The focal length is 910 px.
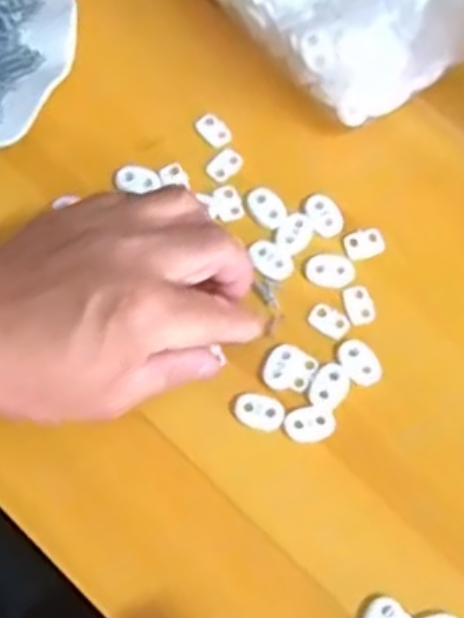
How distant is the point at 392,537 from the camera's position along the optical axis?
1.364 feet

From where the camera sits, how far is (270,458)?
0.424 m

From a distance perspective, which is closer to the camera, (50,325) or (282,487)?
(50,325)

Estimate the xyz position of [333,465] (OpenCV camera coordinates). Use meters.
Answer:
(0.048, 0.073, 0.426)

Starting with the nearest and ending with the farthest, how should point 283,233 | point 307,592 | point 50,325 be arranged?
point 50,325 → point 307,592 → point 283,233

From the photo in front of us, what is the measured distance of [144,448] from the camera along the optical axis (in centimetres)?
41.9

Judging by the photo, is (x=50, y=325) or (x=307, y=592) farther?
(x=307, y=592)

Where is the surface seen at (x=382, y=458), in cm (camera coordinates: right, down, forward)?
(7.0, 7.0, 42.8)

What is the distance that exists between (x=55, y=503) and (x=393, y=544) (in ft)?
0.511

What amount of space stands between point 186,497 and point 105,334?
10.7 cm

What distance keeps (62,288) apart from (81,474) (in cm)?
10.5

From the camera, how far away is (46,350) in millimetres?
348

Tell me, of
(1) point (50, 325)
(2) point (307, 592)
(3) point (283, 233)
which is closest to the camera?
(1) point (50, 325)

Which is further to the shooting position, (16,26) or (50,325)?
(16,26)

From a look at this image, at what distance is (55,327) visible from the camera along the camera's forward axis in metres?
0.349

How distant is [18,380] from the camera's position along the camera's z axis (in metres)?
0.348

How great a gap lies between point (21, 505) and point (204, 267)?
0.448ft

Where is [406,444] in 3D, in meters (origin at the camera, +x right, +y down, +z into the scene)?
(0.082, 0.064, 0.430)

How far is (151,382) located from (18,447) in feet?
0.242

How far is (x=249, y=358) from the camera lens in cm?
42.8

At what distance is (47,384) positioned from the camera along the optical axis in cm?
34.9

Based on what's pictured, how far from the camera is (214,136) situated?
1.571 feet

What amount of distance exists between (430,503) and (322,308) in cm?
10.4
